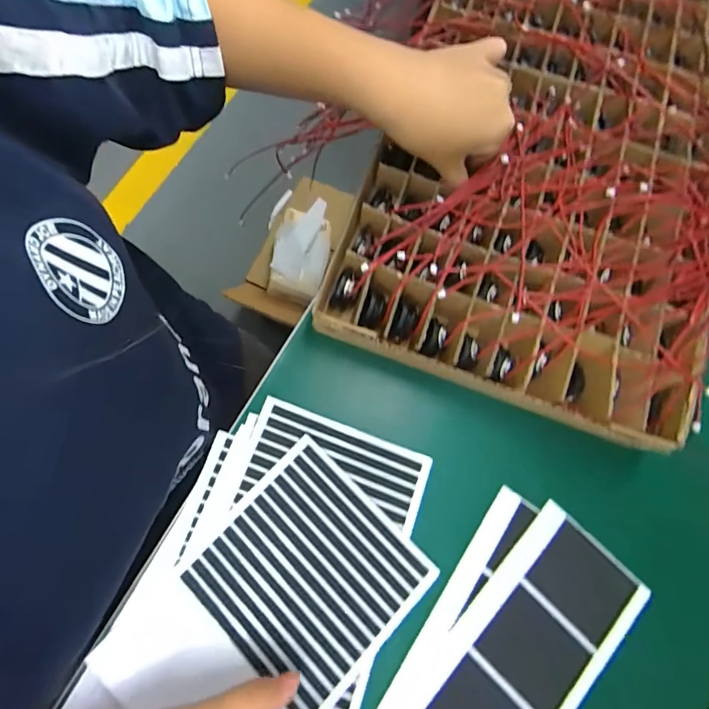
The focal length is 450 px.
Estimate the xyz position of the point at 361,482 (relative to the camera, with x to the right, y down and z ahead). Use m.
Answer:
(0.004, 0.086, 0.317)

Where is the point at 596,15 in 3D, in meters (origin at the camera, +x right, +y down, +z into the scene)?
(0.209, -0.295, 0.375)

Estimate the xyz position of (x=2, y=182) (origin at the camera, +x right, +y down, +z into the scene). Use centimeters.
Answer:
(-13.3, -6.5, 15.8)

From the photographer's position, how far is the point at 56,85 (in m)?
0.189

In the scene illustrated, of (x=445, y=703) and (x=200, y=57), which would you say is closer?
(x=200, y=57)

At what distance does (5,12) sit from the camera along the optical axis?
0.159 m

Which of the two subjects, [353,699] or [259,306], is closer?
[353,699]

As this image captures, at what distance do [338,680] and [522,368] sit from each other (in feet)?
0.731

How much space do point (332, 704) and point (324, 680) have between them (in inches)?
0.52

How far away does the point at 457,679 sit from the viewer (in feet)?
0.979

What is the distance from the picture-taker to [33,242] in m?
0.174

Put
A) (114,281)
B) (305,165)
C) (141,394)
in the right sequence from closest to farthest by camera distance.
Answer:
1. (114,281)
2. (141,394)
3. (305,165)

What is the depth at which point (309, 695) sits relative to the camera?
283 mm

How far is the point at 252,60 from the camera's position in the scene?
0.273 metres

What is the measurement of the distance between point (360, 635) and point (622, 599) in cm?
17.2

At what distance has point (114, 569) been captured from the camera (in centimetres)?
24.8

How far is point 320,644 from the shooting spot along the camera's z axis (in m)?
0.292

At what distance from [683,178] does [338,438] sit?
32.1cm

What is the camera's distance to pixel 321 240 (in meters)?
0.828

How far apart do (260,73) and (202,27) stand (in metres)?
0.045

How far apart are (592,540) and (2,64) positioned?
1.365 feet

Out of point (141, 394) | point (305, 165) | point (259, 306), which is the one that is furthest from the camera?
point (305, 165)
